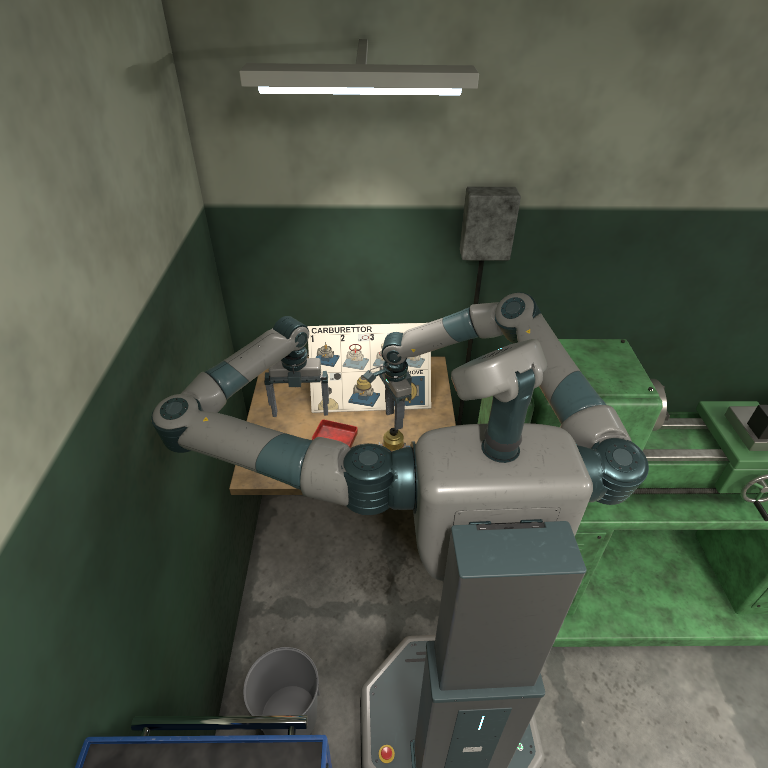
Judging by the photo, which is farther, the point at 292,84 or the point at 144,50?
the point at 144,50

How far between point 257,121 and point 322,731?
79.13 inches

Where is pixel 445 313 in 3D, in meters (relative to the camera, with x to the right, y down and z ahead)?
(0.229, -0.263, 2.050)

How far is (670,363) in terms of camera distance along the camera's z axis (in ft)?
7.274

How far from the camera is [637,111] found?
1.605 metres

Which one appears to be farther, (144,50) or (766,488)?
(766,488)

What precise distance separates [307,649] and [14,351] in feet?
5.581

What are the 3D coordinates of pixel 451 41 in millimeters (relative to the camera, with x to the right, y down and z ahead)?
(182, -925, 1486)

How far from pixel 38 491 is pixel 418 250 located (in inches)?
53.27

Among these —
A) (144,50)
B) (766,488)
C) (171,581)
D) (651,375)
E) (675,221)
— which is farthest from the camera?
(651,375)

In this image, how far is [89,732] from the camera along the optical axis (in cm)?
106.7

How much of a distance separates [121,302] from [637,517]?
158.9 cm

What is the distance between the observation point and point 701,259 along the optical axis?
1917mm

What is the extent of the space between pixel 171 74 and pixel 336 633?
6.533 ft

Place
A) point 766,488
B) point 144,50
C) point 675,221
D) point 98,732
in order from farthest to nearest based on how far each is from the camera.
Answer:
point 675,221 > point 766,488 > point 144,50 > point 98,732

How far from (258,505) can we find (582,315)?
1.669 m

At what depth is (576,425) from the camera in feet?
3.602

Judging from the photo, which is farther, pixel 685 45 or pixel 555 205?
pixel 555 205

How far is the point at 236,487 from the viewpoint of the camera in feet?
5.485

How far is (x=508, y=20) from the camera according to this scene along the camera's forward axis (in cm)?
145.6

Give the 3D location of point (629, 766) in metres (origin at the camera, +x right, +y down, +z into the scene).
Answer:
(0.825, 1.285, 1.849)

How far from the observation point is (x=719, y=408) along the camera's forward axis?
5.966 ft

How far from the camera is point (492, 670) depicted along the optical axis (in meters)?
1.098
